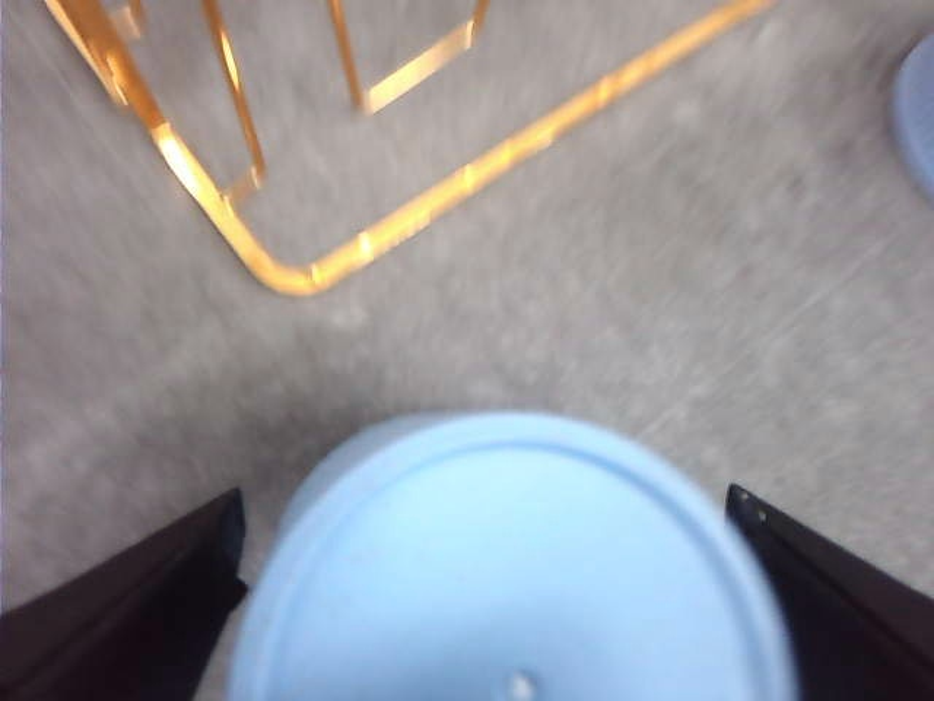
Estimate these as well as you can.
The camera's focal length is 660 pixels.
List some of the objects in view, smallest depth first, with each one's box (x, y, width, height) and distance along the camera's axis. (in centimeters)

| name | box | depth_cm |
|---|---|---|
| blue round object | [228, 413, 567, 288] | 6.9 |
| gold wire rack | [45, 0, 726, 295] | 15.4 |

